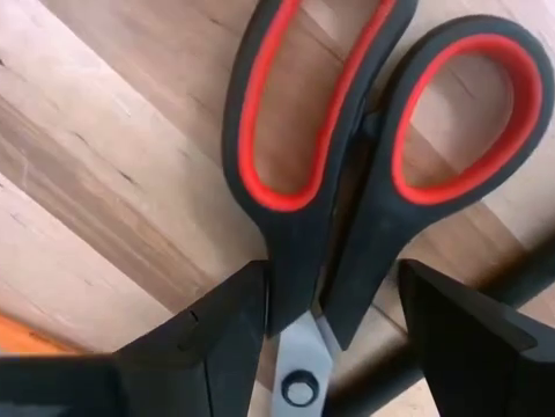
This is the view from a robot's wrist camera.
To bring the fingertips to the scissors @ [372, 174], the gripper must move 0.5 centimeters to the right, 3.3 centimeters up and 1.2 centimeters back.
To bring the fingertips to the pivot @ [300, 388], the gripper must move 1.2 centimeters to the left, 2.8 centimeters down and 1.5 centimeters back.
